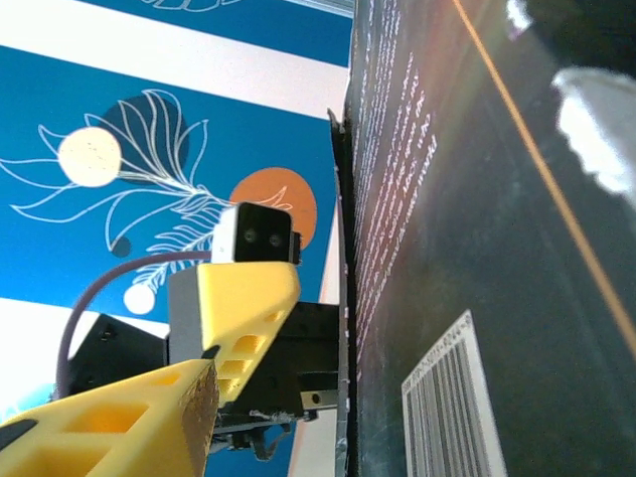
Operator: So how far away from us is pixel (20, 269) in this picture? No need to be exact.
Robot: 25in
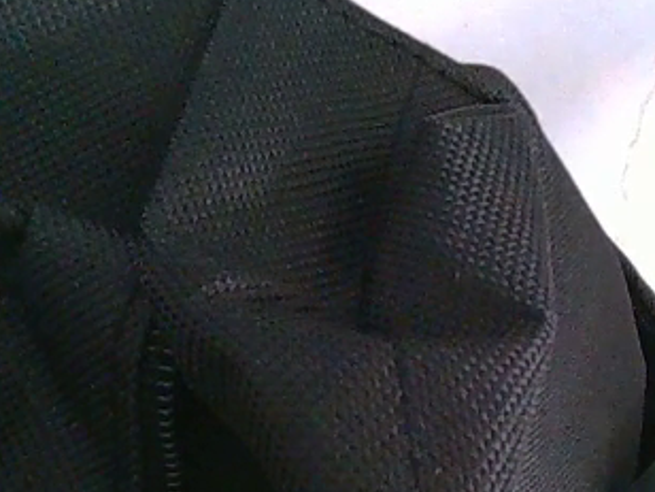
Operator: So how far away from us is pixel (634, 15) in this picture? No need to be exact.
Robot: 16in
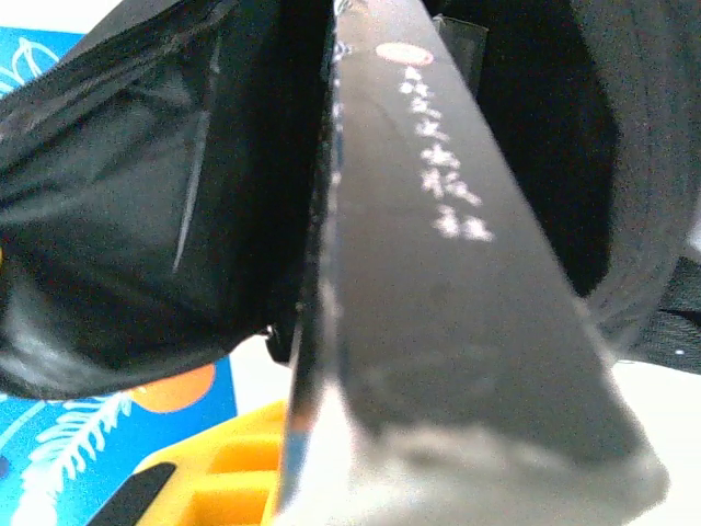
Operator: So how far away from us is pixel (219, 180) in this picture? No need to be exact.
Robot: 10in
